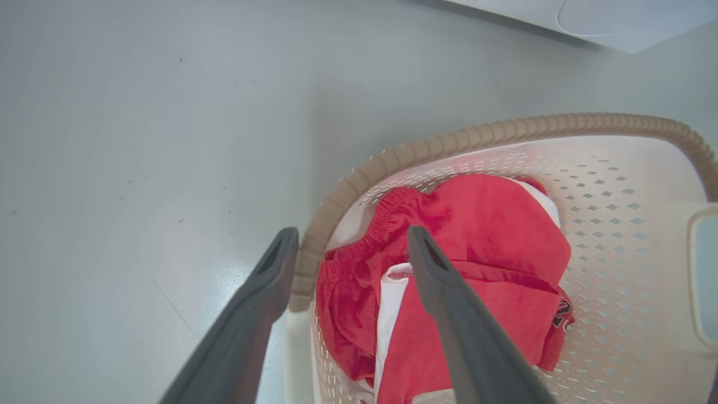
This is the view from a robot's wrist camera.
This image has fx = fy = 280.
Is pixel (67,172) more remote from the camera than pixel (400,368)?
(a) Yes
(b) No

(a)

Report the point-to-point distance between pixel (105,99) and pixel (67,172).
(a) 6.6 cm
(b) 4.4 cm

(a)

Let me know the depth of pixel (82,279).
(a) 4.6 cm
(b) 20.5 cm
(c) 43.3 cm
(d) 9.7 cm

(b)

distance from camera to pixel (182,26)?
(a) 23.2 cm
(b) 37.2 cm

(a)

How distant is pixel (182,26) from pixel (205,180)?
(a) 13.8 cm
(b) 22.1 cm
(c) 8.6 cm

(a)

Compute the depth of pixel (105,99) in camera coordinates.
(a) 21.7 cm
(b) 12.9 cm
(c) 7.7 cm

(a)

